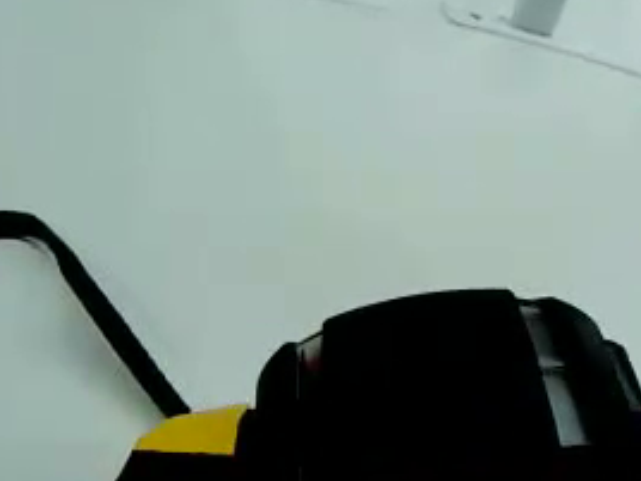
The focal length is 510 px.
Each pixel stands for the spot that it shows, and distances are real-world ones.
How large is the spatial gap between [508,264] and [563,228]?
0.163 ft

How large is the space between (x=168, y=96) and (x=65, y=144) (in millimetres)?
67

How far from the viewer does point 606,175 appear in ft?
0.927

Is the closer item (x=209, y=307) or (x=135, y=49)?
(x=209, y=307)

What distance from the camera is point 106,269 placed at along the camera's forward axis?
18.5 cm

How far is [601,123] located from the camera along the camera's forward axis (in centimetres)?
33.5

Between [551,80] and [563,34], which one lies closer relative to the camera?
[551,80]

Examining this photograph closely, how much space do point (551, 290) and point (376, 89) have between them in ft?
0.548

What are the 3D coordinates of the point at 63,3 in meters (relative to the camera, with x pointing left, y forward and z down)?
(0.213, 0.328, -0.167)

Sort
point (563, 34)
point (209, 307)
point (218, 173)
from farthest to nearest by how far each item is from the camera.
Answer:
1. point (563, 34)
2. point (218, 173)
3. point (209, 307)

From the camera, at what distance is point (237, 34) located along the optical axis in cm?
32.8

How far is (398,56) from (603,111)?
0.173 metres

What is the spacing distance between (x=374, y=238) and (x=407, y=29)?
0.239 meters

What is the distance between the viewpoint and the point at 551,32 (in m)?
0.428

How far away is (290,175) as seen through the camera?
239 mm

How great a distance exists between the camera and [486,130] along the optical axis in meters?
0.296

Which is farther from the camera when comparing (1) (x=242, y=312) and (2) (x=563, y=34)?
(2) (x=563, y=34)

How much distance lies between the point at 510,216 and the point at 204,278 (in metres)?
0.152

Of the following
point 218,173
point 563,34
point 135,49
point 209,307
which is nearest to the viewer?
point 209,307

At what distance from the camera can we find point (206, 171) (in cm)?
23.1

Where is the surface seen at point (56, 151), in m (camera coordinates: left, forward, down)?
(0.132, 0.222, -0.037)

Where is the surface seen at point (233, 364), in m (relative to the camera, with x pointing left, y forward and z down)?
(0.031, 0.169, 0.042)

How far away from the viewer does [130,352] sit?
144 millimetres
